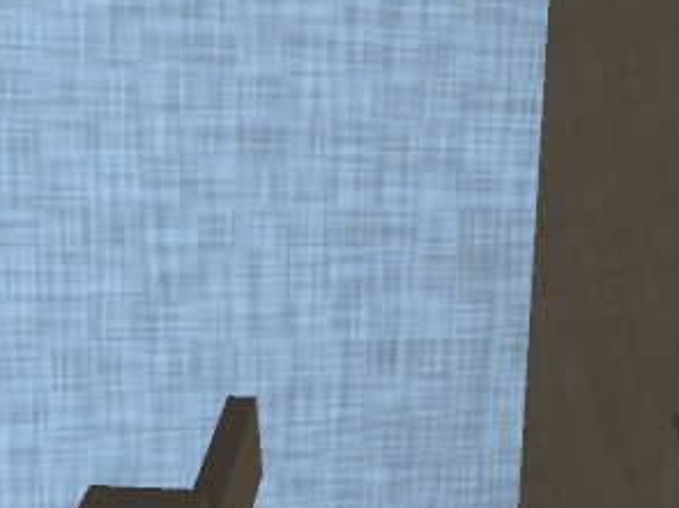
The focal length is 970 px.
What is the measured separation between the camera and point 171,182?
0.338 m

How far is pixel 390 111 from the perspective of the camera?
1.119 feet

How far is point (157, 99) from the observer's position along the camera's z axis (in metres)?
0.332

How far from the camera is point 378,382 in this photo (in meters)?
0.362

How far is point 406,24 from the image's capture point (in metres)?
0.335

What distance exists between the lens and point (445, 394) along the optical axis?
36.7 centimetres

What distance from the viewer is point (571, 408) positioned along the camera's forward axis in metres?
0.374

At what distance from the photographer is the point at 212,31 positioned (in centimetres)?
32.9
